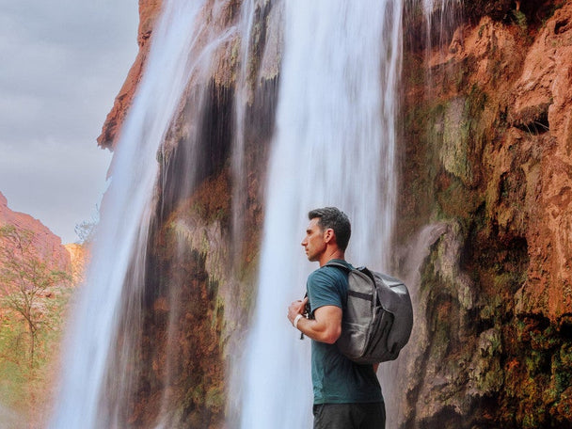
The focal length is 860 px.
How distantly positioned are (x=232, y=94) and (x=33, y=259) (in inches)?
659

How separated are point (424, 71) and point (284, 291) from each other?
4.55m

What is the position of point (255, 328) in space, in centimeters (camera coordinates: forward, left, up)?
(1479, 51, -197)

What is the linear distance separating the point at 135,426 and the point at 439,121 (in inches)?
341

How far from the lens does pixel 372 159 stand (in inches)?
578

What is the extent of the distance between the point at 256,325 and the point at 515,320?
4669mm

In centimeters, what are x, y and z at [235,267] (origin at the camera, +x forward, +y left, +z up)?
(1647, 93, -102)

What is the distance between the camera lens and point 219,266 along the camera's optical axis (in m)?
16.6

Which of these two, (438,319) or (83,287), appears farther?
(83,287)

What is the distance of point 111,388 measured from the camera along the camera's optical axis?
17.8 meters

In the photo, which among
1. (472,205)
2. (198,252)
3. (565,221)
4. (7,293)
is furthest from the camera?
(7,293)

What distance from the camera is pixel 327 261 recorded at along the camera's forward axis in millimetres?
4086

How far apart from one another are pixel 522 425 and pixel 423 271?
9.45 ft

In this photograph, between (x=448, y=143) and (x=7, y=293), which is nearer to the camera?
(x=448, y=143)

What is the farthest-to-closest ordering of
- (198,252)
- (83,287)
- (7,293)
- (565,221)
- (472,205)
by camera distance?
(7,293) → (83,287) → (198,252) → (472,205) → (565,221)

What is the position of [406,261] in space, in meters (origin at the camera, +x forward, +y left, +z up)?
(13.73, -1.96, -0.75)

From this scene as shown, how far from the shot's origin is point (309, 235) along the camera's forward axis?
4.09 meters

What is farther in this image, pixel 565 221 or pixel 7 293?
pixel 7 293

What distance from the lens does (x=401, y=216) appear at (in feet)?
46.9

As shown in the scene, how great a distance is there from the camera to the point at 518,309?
469 inches

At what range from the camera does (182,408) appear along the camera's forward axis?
16912 millimetres

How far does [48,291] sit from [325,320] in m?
28.4

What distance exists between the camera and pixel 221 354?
15.8 meters
